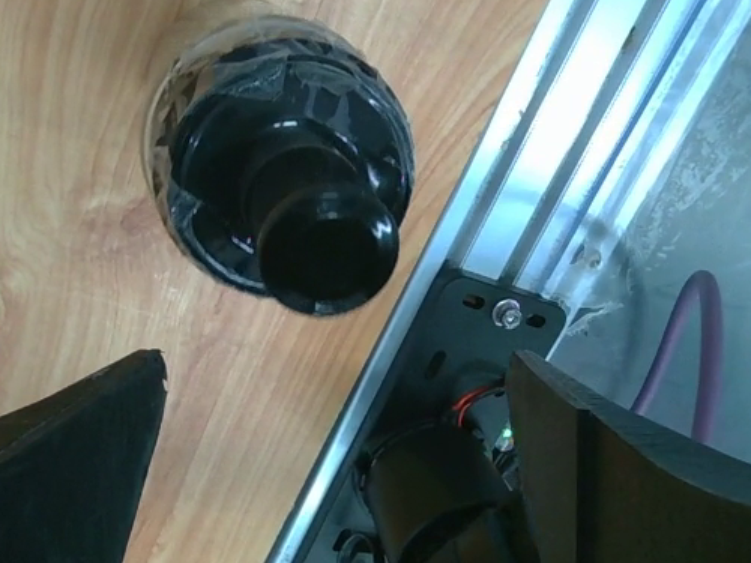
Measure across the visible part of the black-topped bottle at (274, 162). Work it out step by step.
Actual size ~ 5.9 cm
Edges: (228, 282), (326, 27)
Size in the image = sqrt((326 - 228)**2 + (282 - 27)**2) = 273 px
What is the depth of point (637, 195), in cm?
29.1
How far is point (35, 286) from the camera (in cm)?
24.3
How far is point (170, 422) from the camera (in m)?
0.284
